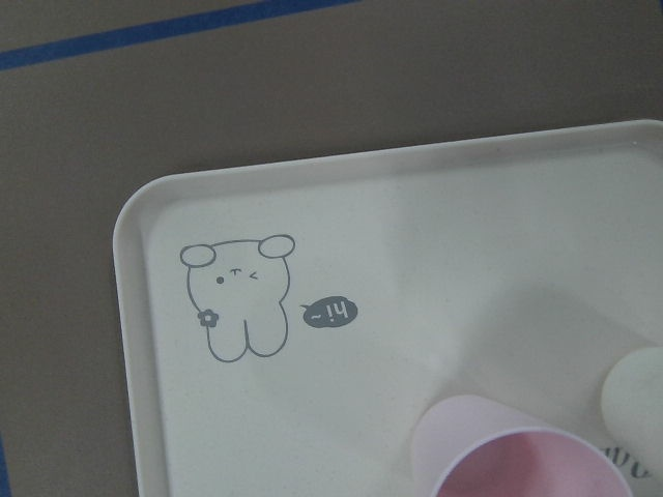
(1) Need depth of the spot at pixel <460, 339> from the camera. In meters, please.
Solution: 0.253m
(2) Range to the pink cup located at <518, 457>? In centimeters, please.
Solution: 24.0cm
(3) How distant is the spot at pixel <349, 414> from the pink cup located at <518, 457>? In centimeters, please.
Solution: 8.7cm
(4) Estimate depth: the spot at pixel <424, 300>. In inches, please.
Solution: 10.0in
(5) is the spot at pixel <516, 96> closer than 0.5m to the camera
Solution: yes
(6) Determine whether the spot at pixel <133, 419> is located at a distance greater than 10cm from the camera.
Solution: yes
